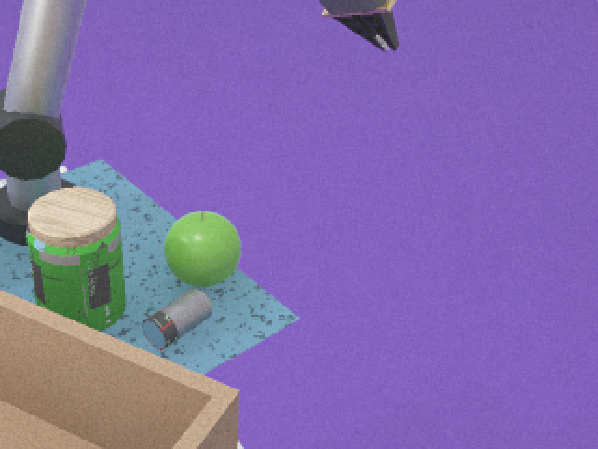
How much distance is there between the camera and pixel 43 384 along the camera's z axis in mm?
687

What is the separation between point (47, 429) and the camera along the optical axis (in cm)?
70.9

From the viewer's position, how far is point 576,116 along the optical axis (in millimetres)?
2549

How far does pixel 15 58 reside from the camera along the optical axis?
2.673 ft

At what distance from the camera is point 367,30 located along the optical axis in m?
0.93

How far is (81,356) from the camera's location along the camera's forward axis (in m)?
0.64
